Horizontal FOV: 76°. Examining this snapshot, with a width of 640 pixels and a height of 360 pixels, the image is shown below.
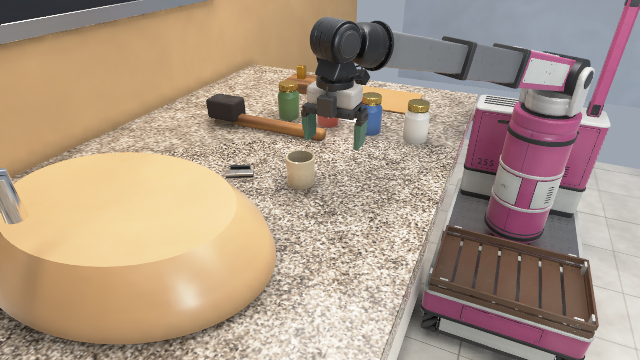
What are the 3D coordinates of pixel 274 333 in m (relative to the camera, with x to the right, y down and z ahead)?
(-0.060, 0.203, 0.541)

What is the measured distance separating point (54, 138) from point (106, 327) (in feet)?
2.071

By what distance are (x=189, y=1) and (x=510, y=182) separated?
127.7cm

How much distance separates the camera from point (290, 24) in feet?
6.028

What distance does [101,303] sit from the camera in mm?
510

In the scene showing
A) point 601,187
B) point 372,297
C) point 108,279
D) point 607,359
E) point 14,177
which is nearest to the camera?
point 108,279

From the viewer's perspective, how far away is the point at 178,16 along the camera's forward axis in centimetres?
122.2

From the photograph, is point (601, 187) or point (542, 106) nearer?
point (542, 106)

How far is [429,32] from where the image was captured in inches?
158.32

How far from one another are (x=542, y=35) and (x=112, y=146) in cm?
381.5

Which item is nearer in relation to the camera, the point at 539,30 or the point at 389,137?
the point at 389,137

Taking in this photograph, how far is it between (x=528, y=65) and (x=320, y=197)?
2.378ft

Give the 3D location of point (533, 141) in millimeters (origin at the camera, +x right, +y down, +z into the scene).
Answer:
(741, -134, 1421)

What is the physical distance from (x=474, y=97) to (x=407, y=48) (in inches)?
23.70

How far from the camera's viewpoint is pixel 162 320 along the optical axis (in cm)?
51.8

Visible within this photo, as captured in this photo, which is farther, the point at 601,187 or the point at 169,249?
the point at 601,187

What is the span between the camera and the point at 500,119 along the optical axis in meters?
1.716

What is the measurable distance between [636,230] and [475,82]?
229.7 cm

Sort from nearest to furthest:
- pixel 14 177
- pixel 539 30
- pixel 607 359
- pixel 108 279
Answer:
pixel 108 279 → pixel 14 177 → pixel 607 359 → pixel 539 30

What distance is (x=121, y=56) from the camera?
1.072 meters

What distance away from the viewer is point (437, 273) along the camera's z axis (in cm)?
149.4

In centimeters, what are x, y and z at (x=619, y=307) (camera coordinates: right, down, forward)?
(124.0, 52.8, 169.4)

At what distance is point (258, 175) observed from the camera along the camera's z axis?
0.891 meters
